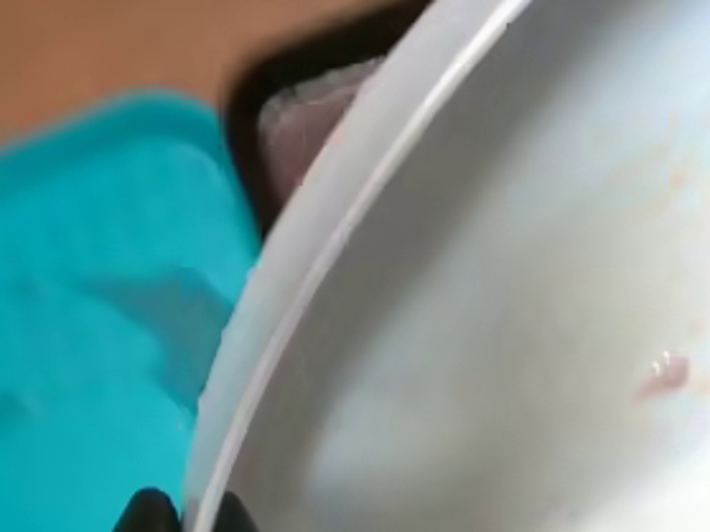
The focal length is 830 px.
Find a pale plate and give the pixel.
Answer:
(589,288)

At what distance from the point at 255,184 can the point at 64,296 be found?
3.67 inches

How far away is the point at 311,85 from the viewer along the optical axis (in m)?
0.311

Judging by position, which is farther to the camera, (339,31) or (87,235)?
(87,235)

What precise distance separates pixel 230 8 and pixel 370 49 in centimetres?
7.0

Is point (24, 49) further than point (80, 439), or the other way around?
point (24, 49)

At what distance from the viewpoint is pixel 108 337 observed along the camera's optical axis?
0.321 metres

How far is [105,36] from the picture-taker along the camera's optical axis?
34.4 centimetres

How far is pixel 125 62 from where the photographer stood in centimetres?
34.1

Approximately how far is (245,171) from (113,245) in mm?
66

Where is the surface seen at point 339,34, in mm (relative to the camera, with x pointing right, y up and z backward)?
(-6, 83, -298)

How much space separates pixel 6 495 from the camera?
0.316 metres

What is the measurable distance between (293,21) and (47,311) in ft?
0.513

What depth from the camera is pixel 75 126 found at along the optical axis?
1.102ft

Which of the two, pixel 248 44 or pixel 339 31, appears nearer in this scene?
pixel 339 31

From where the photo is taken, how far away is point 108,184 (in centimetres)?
33.0

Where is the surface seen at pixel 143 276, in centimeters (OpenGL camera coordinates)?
(-8.5, -0.4, -32.3)

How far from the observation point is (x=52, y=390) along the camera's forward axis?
320 millimetres
